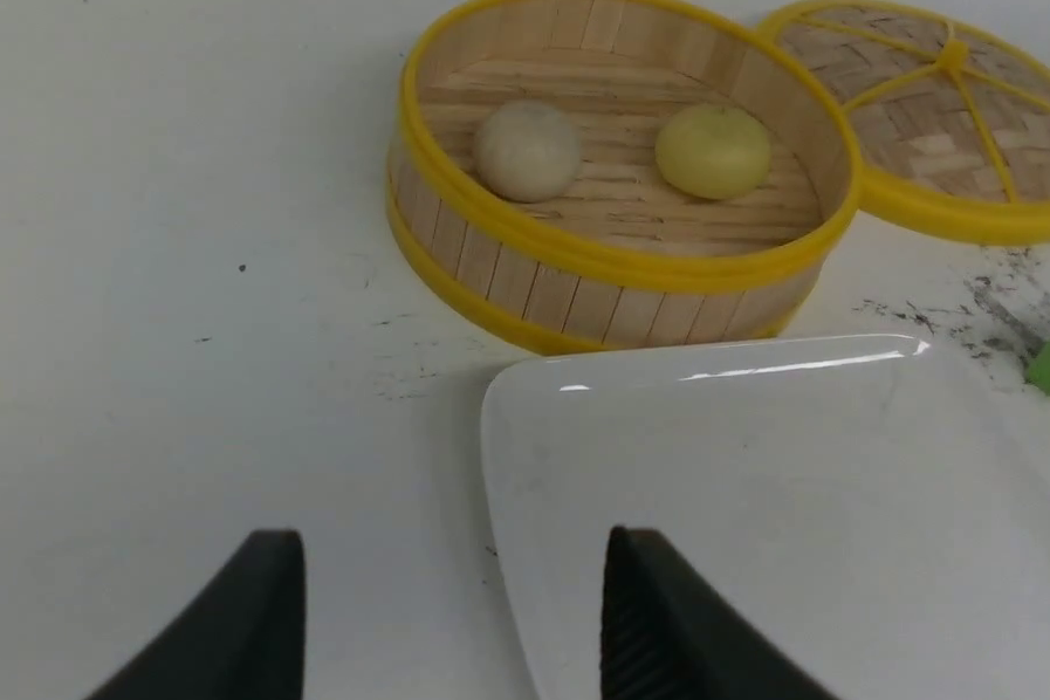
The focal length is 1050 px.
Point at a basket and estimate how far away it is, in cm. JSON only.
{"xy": [599, 295], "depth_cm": 45.1}
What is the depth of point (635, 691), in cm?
10.2
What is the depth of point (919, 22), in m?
0.68
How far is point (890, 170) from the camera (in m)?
0.58
